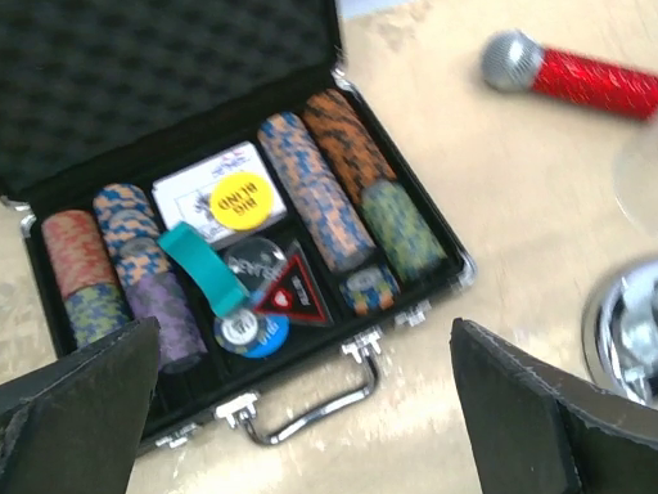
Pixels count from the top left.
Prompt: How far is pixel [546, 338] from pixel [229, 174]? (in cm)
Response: 27.9 cm

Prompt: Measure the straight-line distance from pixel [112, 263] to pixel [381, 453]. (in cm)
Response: 24.3 cm

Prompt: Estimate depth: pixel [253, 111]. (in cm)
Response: 42.2 cm

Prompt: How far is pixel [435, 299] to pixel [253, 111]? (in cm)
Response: 21.5 cm

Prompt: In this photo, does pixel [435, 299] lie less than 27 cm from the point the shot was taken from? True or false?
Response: False

